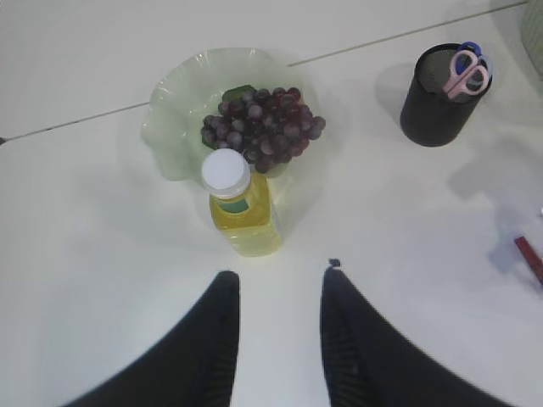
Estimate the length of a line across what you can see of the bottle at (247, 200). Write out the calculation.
Actual span ~ 6.0 cm
Edge pixels: (211, 210), (270, 194)
Span in the image = sqrt((270 - 211)**2 + (210 - 194)**2) = 61 px
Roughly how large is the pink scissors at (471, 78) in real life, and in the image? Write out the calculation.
Actual span ~ 4.4 cm
Edge pixels: (451, 72), (487, 83)
Span in the image = sqrt((487 - 451)**2 + (83 - 72)**2) = 38 px
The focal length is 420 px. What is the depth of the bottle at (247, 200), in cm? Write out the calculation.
Distance = focal length * actual span / span in the image = 420 * 6.0 / 61 = 41.3 cm
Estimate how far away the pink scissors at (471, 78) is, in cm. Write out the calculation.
Distance = focal length * actual span / span in the image = 420 * 4.4 / 38 = 48.6 cm
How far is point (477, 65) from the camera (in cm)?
46.8
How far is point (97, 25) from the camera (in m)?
0.707
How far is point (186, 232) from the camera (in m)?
0.551
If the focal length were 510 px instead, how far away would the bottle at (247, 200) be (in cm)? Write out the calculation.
Distance = focal length * actual span / span in the image = 510 * 6.0 / 61 = 50.2 cm
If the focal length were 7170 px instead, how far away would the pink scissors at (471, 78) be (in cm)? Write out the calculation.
Distance = focal length * actual span / span in the image = 7170 * 4.4 / 38 = 830.2 cm
